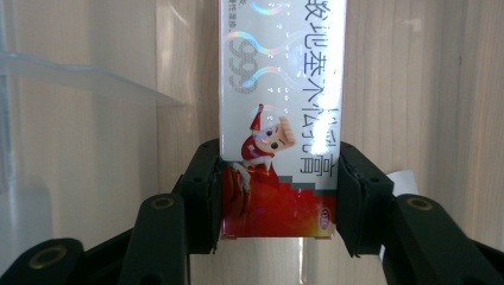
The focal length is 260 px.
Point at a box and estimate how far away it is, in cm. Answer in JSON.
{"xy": [282, 37], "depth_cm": 7.0}
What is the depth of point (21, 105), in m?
0.143
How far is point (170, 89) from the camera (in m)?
0.145
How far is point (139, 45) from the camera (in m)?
0.142
